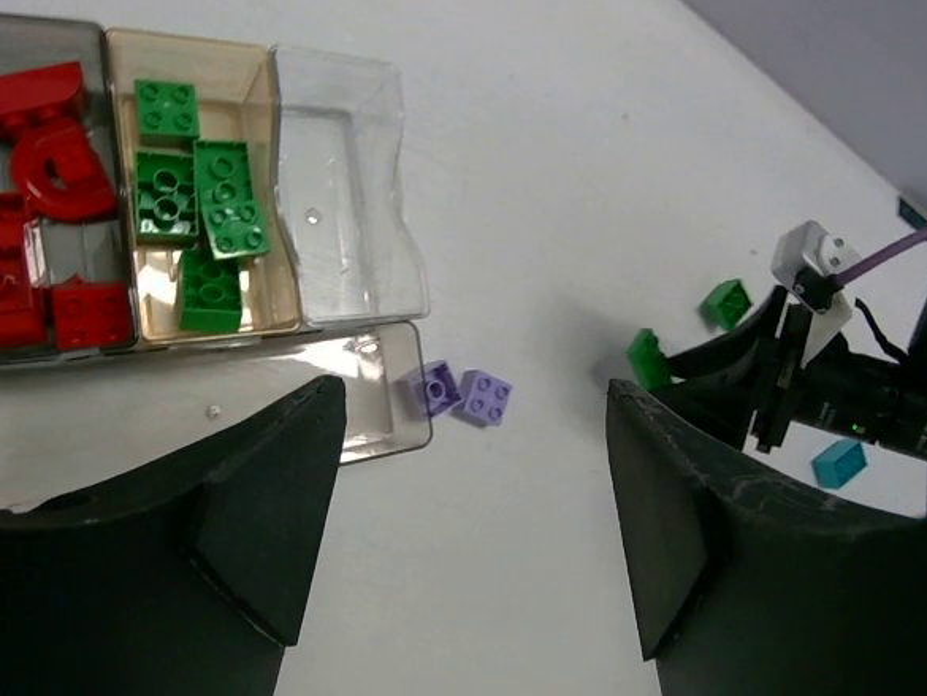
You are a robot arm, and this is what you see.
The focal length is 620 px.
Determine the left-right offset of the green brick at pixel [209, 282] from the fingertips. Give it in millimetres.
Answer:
Just about 160 mm left.
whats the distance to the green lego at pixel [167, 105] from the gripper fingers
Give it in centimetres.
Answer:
Something like 30.7 cm.
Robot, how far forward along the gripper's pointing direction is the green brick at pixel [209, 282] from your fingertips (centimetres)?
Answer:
16.0 cm.
